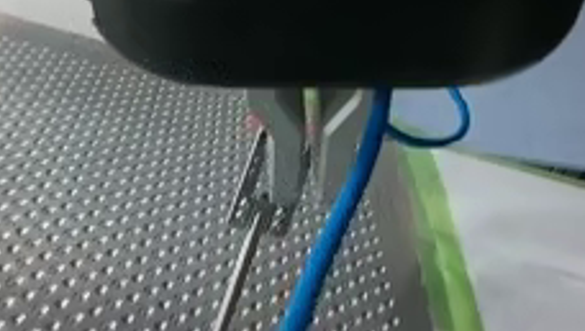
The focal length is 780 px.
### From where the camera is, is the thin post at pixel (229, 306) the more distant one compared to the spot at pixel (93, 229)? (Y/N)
N

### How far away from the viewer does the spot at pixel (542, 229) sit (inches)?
Close to 30.3 in.

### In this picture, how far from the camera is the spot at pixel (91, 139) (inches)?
It's roughly 25.0 in from the lens.

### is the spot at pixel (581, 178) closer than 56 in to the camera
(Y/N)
Y

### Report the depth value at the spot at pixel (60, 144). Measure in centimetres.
About 61.2 cm.

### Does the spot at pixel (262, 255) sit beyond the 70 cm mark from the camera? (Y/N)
N

